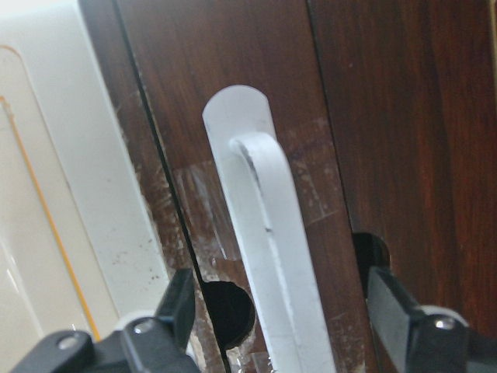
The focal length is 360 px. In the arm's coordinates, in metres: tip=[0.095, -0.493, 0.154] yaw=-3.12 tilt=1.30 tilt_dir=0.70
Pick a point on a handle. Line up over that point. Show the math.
Handle: pixel (256, 179)
Spot straight below the gripper: (281, 273)
Error right in the picture ≈ -0.024 m
Error up in the picture ≈ 0.038 m
Picture right, in the arm's axes = (cos(yaw), sin(yaw)) = (cos(-3.12), sin(-3.12)) = (-1.000, -0.022)
Picture up, in the arm's axes = (-sin(yaw), cos(yaw)) = (0.022, -1.000)
Move = error right · picture right + error up · picture up = -0.024 · (-1.000, -0.022) + 0.038 · (0.022, -1.000) = (0.025, -0.037) m
Target = tip + move = (0.095, -0.493) + (0.025, -0.037) = (0.120, -0.530) m
Distance to move = √(0.025² + (-0.037)²) = 0.045 m
Already lined up (within 0.02 m)? 0.045 ≥ 0.02, so no
